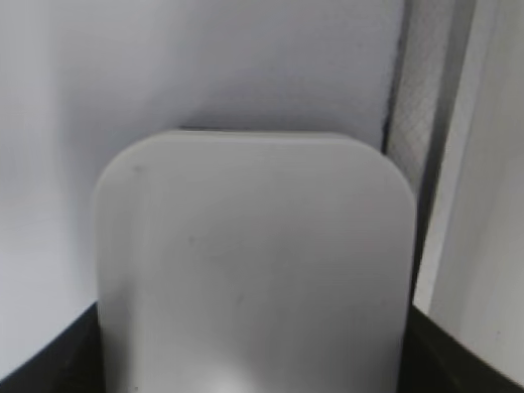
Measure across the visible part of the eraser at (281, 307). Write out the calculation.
Actual size ≈ 6.3 cm
Edges: (99, 307), (407, 307)
Size in the image = 407 - 99 = 308 px
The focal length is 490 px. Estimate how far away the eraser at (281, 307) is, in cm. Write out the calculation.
Distance from the camera = focal length × actual size / size in the image = 490 × 6.3 / 308 = 10.0 cm
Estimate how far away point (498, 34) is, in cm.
11.5
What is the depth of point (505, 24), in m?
0.11
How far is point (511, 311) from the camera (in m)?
0.14
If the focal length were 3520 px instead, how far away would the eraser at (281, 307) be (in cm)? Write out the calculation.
Distance from the camera = focal length × actual size / size in the image = 3520 × 6.3 / 308 = 72.0 cm
